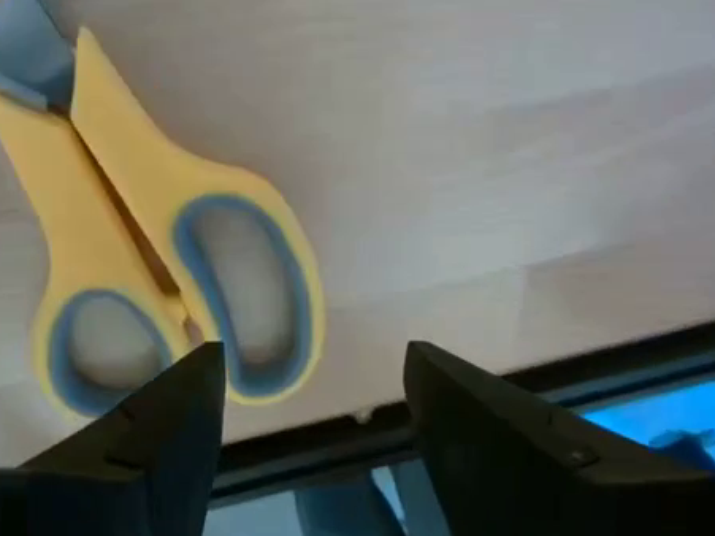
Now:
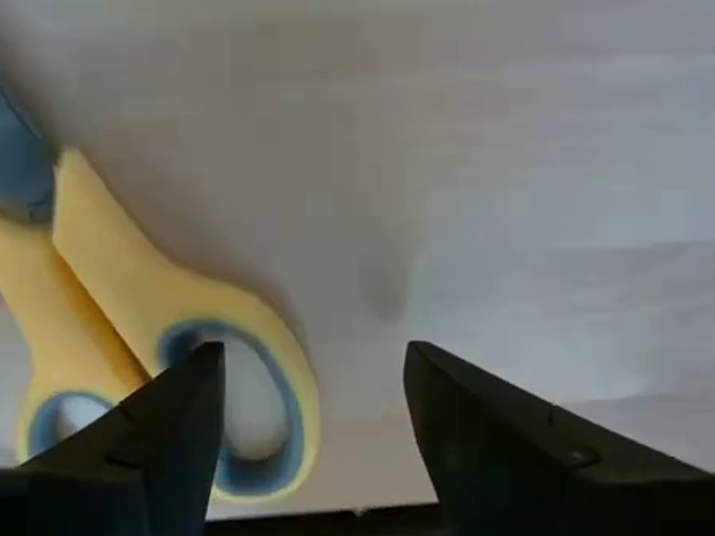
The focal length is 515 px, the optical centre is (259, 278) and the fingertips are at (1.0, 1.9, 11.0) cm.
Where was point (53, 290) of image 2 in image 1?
[74, 180]
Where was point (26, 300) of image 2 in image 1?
[47, 196]
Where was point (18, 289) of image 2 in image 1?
[32, 184]
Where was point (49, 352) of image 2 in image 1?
[68, 253]
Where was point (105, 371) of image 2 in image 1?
[121, 264]
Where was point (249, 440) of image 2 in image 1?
[256, 336]
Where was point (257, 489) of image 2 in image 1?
[267, 389]
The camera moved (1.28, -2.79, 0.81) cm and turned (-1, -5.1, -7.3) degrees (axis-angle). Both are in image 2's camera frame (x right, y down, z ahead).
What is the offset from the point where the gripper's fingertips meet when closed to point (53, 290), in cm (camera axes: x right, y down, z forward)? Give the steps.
Match in image 1: (74, 180)
Lens distortion: small
Without the rotation = (74, 180) rotated by (1, 5.1, 7.3) degrees = (138, 154)
Disparity in y = 154 - 290 = -136 px
Pixels from centre = 154 - 278 = -124 px
Depth = (focal length · move down - pixels from centre · move ahead) / disparity = (515 · (-2.79) - (-124) · 0.81) / (-136) = (-1436.85 - (-100.44)) / (-136) = -1336.41 / (-136) = 9.8 cm
Right of the camera = (x - centre x) · depth / focal length = (53 - 259) · 9.8 / 515 = -3.9 cm
Down from the camera = (y - centre y) · depth / focal length = (290 - 278) · 9.8 / 515 = 0.2 cm
From the fingertips = (right, down, depth) - fingertips = (-3.9, 0.2, 9.8) - (1.0, 1.9, 11.0) = (-4.9, -1.7, -1.2) cm
Between the fingers? no
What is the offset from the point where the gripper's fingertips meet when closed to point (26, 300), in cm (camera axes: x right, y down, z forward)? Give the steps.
Match in image 1: (47, 196)
Lens distortion: small
Without the rotation = (47, 196) rotated by (1, 5.1, 7.3) degrees = (110, 167)
Disparity in y = 167 - 300 = -133 px
Pixels from centre = 167 - 278 = -111 px
Depth = (focal length · move down - pixels from centre · move ahead) / disparity = (515 · (-2.79) - (-111) · 0.81) / (-133) = (-1436.85 - (-89.91)) / (-133) = -1346.94 / (-133) = 10.1 cm
Right of the camera = (x - centre x) · depth / focal length = (26 - 259) · 10.1 / 515 = -4.6 cm
Down from the camera = (y - centre y) · depth / focal length = (300 - 278) · 10.1 / 515 = 0.4 cm
From the fingertips = (right, down, depth) - fingertips = (-4.6, 0.4, 10.1) - (1.0, 1.9, 11.0) = (-5.6, -1.5, -0.9) cm
Between the fingers? no
